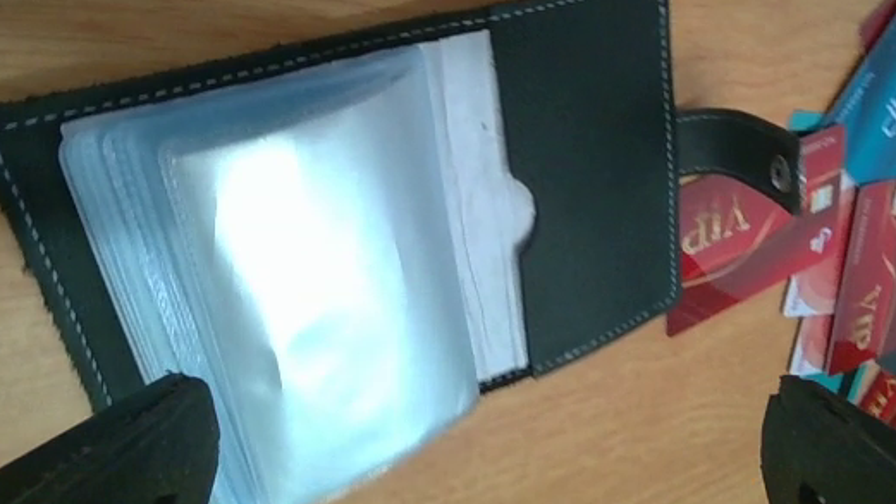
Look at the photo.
> If you cut the photo in half but wanted to keep the part of the card holder at [599, 148], which half would you keep, left or right?
Right.
> With 12 o'clock as straight ahead, which is closer to the direction of the red VIP card at [893, 212] for a viewer in front of the camera looking back at it: 3 o'clock or 9 o'clock?
9 o'clock.
